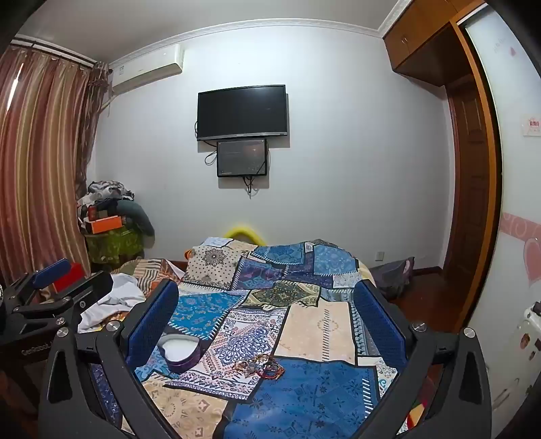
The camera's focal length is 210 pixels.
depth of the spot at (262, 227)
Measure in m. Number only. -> 1.73
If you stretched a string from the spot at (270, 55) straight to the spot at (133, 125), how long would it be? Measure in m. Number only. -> 1.46
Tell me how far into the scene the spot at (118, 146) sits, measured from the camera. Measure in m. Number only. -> 1.67
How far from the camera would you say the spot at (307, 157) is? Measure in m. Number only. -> 1.57
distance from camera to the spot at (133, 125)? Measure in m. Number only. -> 1.62
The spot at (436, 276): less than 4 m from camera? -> Yes
